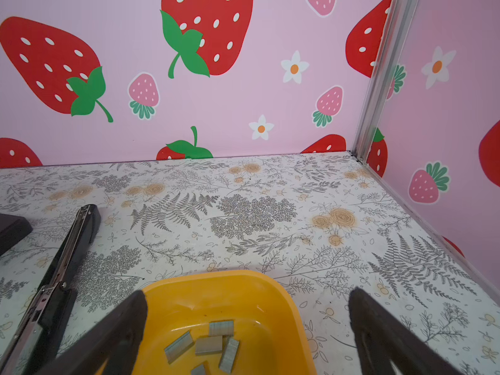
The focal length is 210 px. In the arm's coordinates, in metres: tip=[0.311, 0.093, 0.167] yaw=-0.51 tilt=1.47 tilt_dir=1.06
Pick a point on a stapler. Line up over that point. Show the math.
Stapler: pixel (59, 269)
Spot straight below the gripper: below the image
Error right in the image ≈ -0.235 m
Error up in the image ≈ 0.115 m
Image right, in the arm's axes = (cos(yaw), sin(yaw)) = (cos(-0.51), sin(-0.51)) = (0.873, -0.488)
Image up, in the arm's axes = (-sin(yaw), cos(yaw)) = (0.488, 0.873)
Move = error right × image right + error up × image up = -0.235 × (0.873, -0.488) + 0.115 × (0.488, 0.873) = (-0.149, 0.215) m
Target = tip + move = (0.311, 0.093) + (-0.149, 0.215) = (0.162, 0.308) m
Length of the move = √((-0.149)² + 0.215²) = 0.262 m
Already lined up (within 0.02 m)? 0.262 ≥ 0.02, so no
